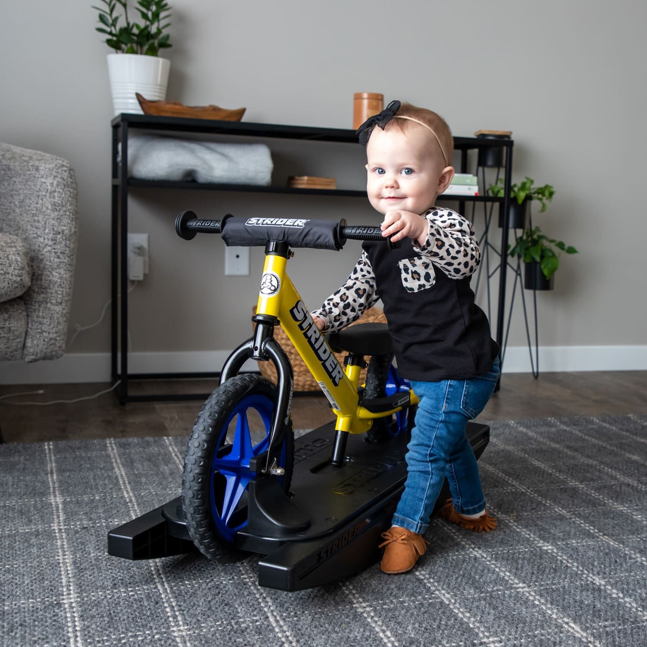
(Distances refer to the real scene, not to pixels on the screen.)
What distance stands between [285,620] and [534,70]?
236 cm

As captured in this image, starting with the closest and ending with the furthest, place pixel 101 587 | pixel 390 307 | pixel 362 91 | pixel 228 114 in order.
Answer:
pixel 101 587, pixel 390 307, pixel 228 114, pixel 362 91

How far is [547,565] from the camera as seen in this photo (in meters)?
1.24

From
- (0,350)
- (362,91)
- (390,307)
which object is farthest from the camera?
(362,91)

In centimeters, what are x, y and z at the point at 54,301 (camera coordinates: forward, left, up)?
(178, 64, 5)

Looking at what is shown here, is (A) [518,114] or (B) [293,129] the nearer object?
(B) [293,129]

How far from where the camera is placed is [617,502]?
5.04 ft

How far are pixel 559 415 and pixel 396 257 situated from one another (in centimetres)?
119

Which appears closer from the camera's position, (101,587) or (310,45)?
(101,587)

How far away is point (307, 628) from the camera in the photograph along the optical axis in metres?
1.02

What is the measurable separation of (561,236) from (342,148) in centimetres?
94

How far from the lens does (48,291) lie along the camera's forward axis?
1.78m

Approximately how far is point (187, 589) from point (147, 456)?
0.65m

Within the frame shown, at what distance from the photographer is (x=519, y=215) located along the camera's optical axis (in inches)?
101

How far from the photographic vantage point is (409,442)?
1.37 meters

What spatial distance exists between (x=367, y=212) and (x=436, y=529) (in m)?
1.49

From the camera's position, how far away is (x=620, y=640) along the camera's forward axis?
1.02 metres

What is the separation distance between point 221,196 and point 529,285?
114 cm

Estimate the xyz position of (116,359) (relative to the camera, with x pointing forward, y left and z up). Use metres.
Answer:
(2.41, 0.66, -0.12)

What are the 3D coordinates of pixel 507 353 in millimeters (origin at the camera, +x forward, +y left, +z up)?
(2850, -696, -115)

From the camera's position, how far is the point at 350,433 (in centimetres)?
140

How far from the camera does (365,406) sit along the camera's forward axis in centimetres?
137

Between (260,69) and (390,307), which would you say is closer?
(390,307)
